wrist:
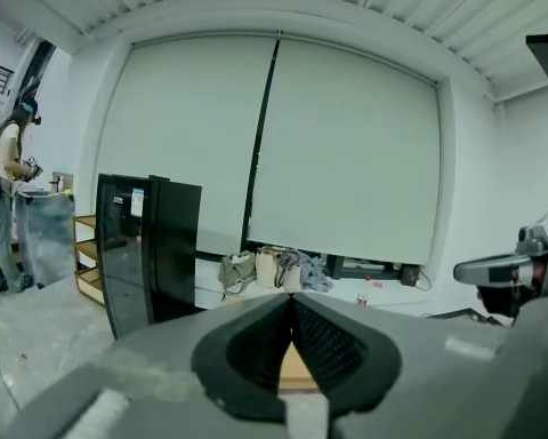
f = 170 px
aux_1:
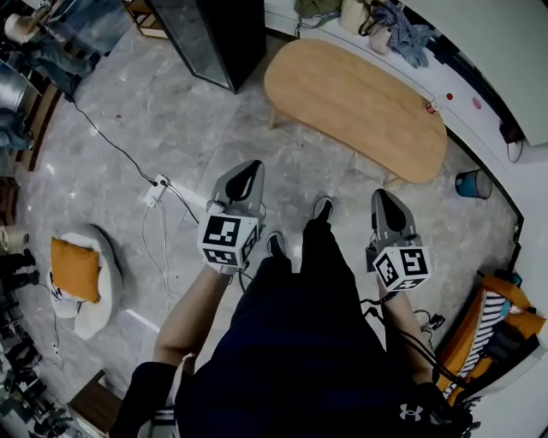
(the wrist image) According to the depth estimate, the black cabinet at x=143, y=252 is 60.0 cm from the camera.
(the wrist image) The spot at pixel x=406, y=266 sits 139.2 cm from the camera.
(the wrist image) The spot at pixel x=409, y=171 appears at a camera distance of 123.7 cm.
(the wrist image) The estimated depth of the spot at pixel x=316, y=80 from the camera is 115.8 cm.
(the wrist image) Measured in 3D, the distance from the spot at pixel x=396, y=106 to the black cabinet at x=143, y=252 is 207.0 cm.
